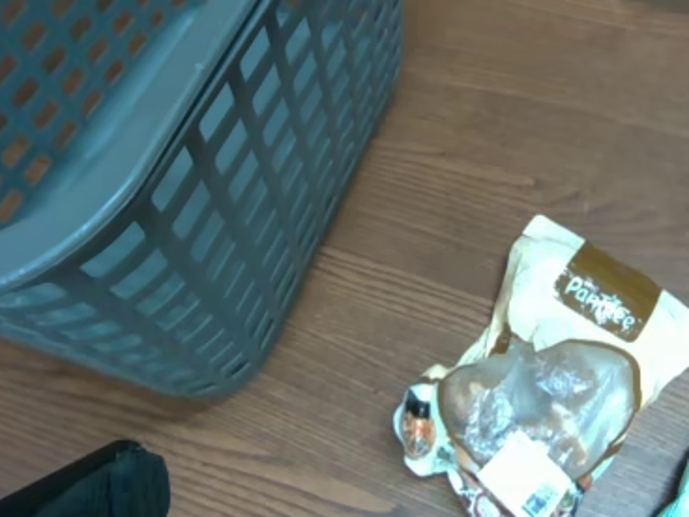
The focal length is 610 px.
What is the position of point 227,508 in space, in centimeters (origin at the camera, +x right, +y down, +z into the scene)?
(-7.6, 16.7, 42.1)

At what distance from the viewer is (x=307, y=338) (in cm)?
46.9

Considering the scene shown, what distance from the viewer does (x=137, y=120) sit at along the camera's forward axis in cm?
23.0

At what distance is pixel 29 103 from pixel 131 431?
0.260m

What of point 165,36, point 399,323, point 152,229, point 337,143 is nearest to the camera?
point 152,229

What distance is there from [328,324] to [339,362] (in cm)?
3.2

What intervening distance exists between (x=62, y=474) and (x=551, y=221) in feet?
1.427

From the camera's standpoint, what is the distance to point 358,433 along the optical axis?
1.404ft

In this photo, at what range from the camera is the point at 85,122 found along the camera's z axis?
1.847ft

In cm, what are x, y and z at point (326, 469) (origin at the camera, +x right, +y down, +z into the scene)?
(-1.1, 14.3, 42.0)

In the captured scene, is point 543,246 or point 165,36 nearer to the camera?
point 543,246

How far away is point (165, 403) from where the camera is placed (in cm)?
46.4

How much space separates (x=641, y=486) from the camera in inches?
14.80

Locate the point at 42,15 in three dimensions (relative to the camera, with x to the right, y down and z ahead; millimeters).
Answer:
(-223, -182, 500)

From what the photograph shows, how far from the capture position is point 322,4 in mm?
328

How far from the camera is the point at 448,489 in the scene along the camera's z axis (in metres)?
0.399

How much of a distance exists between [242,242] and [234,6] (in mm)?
120

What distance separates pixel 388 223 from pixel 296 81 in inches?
7.49

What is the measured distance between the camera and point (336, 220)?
20.30 inches

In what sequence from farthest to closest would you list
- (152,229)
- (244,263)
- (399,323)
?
1. (399,323)
2. (244,263)
3. (152,229)

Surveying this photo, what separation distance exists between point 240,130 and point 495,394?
22.5 cm

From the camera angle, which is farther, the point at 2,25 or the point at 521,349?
the point at 2,25

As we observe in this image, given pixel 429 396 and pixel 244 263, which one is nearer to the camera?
pixel 244 263
